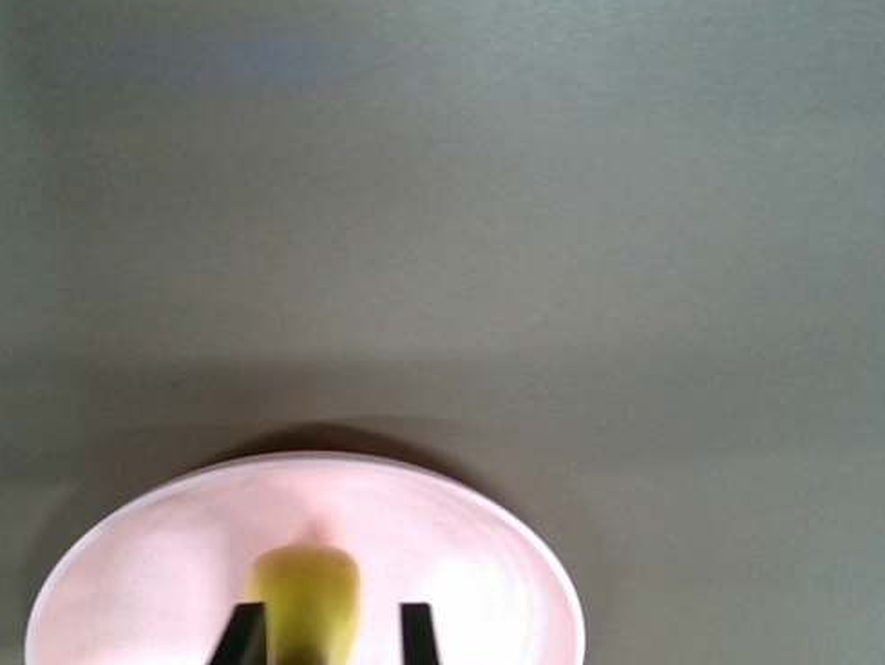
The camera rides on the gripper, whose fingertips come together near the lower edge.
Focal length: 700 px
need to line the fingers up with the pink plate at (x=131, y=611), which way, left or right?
left
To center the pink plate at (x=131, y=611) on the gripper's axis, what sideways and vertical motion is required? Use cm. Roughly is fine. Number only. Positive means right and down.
(-8, 3)
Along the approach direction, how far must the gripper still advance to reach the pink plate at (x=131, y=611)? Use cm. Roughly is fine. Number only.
8
